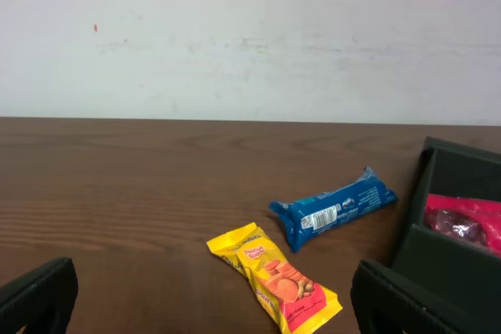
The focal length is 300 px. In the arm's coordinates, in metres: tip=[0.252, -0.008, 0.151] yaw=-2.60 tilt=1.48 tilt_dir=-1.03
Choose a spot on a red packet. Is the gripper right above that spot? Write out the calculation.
Red packet: at (469, 221)
Going straight down, the gripper lands: below the image
Gap right in the image ≈ 0.259 m
Gap up in the image ≈ 0.161 m
Image right, in the arm's axes = (cos(yaw), sin(yaw)) = (cos(-2.60), sin(-2.60)) = (-0.857, -0.516)
Image up, in the arm's axes = (-sin(yaw), cos(yaw)) = (0.516, -0.857)
Move = gap right · image right + gap up · image up = 0.259 · (-0.857, -0.516) + 0.161 · (0.516, -0.857) = (-0.139, -0.272) m
Goal = tip + move = (0.252, -0.008) + (-0.139, -0.272) = (0.113, -0.280) m
Length of the move = √((-0.139)² + (-0.272)²) = 0.305 m
Lined up (within 0.02 m)? 0.305 ≥ 0.02, so no
